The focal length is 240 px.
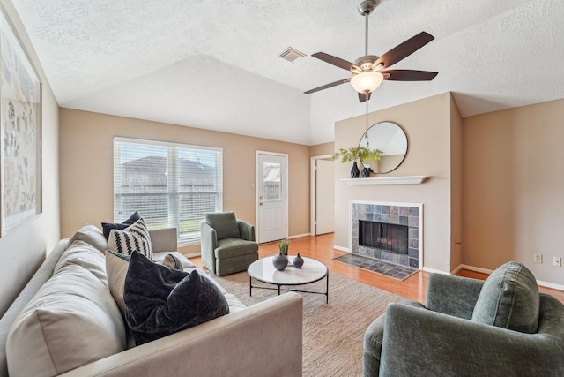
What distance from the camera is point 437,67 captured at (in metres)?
3.02

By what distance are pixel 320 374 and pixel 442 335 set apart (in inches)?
37.2

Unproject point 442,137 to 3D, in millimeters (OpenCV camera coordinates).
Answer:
(2223, -707, 3355)

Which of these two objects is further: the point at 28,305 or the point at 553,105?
the point at 553,105

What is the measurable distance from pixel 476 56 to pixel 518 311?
9.47 ft

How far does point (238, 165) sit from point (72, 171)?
8.31 feet

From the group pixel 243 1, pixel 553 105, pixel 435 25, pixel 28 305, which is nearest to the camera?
pixel 28 305

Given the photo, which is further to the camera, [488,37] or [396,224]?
[396,224]

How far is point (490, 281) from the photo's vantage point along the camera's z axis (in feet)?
4.04

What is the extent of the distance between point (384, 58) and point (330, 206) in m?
4.80

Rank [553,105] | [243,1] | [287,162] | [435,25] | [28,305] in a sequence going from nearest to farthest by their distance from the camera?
[28,305] < [243,1] < [435,25] < [553,105] < [287,162]

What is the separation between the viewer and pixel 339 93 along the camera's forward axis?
13.3 ft

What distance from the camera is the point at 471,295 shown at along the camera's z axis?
4.99 ft

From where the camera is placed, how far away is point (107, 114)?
11.5ft

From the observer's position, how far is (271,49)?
276 centimetres

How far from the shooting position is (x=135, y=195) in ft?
12.3

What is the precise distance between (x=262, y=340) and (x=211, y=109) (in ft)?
11.9

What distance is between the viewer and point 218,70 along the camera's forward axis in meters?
3.26

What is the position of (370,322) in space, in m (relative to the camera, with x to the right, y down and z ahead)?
(0.82, 1.24, 2.25)

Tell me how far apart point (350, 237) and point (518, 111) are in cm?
301

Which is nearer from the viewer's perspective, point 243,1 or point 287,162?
point 243,1

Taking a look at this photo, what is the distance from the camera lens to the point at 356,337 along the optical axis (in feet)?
6.72

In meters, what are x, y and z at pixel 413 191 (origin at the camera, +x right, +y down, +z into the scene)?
(1.99, 0.04, 3.66)
